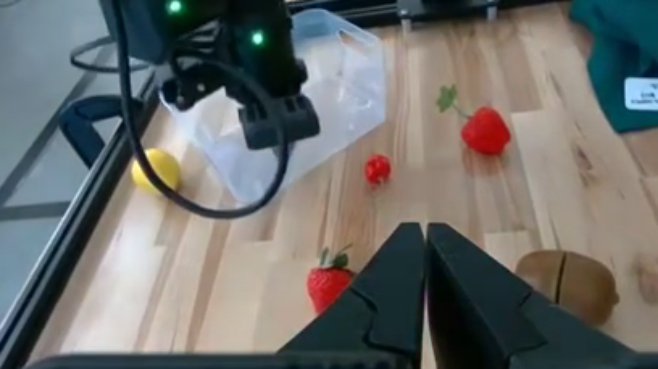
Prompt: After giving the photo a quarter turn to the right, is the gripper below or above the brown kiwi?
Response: above

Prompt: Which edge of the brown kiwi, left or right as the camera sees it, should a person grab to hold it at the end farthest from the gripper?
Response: right

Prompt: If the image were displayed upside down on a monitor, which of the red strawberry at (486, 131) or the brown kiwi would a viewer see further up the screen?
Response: the brown kiwi

